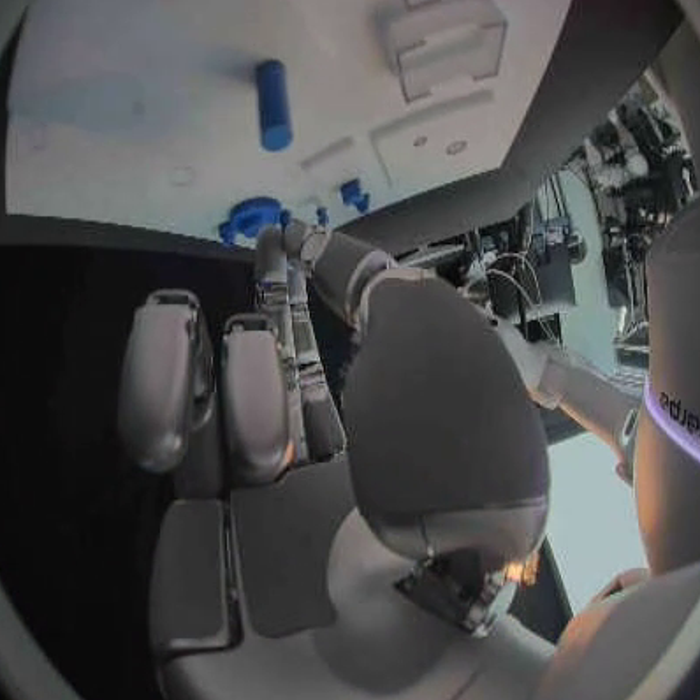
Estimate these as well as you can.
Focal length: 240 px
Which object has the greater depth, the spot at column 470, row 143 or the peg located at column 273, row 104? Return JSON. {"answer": "spot at column 470, row 143"}
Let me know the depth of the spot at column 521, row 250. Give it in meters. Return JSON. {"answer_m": 0.629}
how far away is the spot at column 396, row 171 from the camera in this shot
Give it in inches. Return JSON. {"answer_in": 9.3}
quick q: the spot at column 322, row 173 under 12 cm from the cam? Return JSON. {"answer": false}
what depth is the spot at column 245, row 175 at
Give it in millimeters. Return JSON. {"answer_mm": 174}
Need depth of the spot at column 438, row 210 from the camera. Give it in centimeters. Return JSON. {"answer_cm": 40.0}
